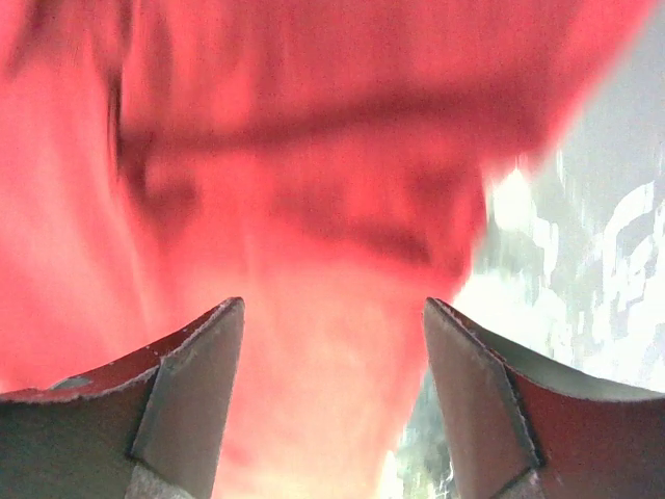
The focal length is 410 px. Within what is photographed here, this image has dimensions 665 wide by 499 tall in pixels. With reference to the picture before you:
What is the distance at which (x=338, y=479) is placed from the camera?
0.925 feet

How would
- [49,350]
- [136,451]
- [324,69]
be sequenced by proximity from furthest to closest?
[49,350]
[324,69]
[136,451]

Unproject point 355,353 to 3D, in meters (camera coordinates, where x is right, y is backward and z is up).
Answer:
(0.009, -0.195, -0.048)

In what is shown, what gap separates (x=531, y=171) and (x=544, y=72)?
0.113 feet

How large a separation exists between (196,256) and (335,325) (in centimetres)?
6.7

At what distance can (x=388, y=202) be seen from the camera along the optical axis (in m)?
0.14

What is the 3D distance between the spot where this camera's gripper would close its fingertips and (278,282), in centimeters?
2.8

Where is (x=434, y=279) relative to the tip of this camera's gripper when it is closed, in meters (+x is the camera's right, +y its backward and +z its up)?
(0.041, -0.012, 0.009)

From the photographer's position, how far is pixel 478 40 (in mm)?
105

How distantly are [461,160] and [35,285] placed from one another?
0.565ft

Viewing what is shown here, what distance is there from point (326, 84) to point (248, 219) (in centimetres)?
5.4

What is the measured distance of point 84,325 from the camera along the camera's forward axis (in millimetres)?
180

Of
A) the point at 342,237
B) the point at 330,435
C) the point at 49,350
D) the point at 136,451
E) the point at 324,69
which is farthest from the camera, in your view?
the point at 330,435

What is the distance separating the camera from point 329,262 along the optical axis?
6.13 inches

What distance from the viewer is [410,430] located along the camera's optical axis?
24.5 centimetres

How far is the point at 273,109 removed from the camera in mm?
119

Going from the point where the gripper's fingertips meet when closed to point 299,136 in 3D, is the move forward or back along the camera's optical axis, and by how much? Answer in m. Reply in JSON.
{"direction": "back", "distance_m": 0.026}

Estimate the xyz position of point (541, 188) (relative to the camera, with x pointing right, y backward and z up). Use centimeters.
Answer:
(7.2, -14.2, 2.3)

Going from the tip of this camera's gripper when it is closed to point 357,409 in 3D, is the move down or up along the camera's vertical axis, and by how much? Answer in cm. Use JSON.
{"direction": "down", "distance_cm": 6.6}

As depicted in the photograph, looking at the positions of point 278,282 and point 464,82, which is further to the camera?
point 278,282

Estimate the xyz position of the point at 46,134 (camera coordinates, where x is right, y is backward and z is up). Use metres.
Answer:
(-0.091, -0.126, 0.037)

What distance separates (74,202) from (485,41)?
5.52 inches

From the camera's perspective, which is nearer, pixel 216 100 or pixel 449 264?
pixel 216 100

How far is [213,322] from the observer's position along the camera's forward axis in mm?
117

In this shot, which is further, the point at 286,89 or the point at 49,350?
the point at 49,350

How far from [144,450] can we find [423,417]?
193 mm

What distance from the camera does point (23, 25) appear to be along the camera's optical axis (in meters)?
0.11
